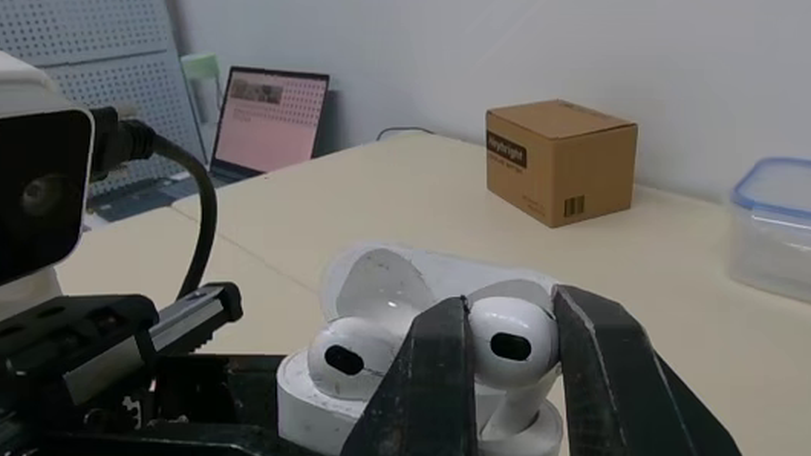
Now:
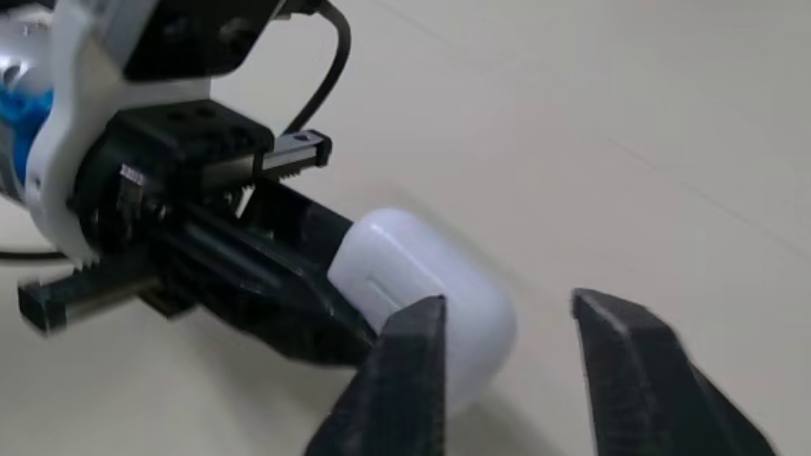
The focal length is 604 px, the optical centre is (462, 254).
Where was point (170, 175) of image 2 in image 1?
moved
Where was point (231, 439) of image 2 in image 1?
out of view
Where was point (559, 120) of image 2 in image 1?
hidden
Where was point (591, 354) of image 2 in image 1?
on the gripper
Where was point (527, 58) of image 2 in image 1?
hidden
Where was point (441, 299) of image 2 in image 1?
on the gripper
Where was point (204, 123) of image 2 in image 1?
moved
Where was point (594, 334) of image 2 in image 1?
on the gripper
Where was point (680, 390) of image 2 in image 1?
on the gripper
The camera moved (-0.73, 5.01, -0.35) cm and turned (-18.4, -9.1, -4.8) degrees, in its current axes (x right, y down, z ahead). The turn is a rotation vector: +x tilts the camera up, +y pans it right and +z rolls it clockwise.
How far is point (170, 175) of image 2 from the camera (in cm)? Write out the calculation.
In image 1: it moved, so can't triangulate
Depth ≈ 15.9 cm
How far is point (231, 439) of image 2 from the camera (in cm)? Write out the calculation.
In image 1: out of view, so can't triangulate
Depth ≈ 23.8 cm
